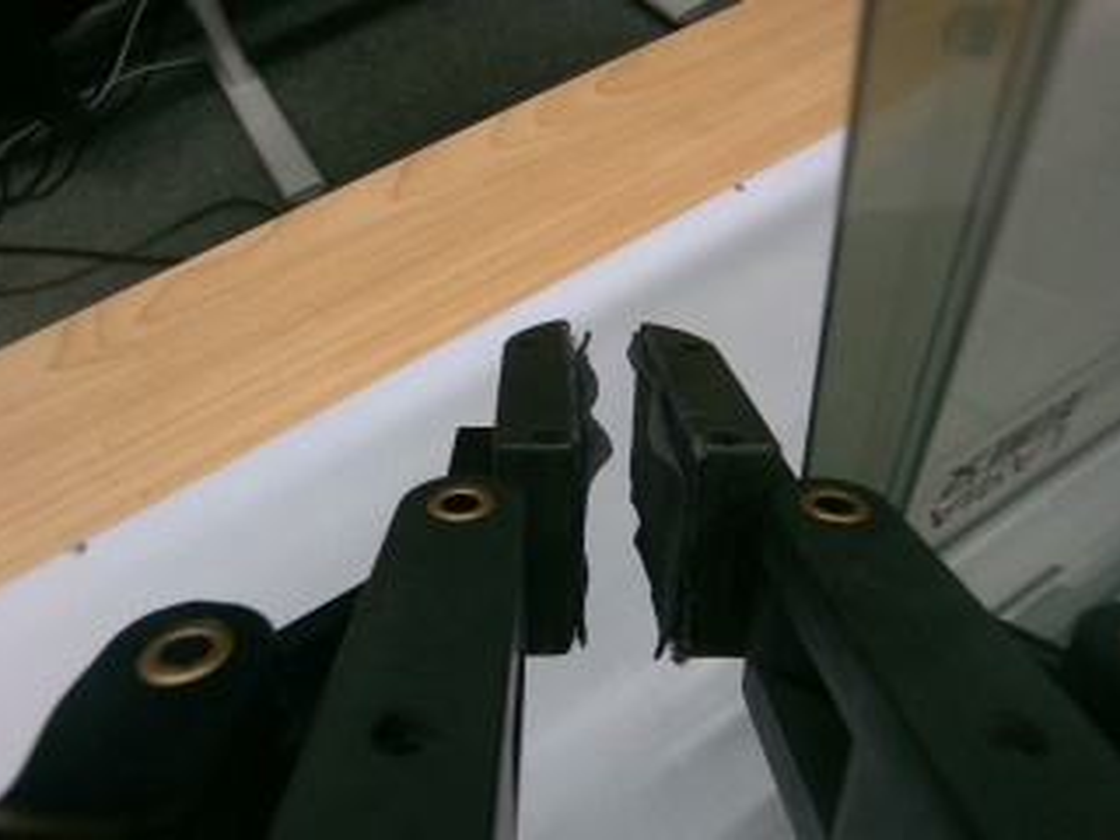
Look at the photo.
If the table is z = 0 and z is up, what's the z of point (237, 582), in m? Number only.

0.000

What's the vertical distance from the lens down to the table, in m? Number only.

0.160

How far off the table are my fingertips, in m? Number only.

0.071

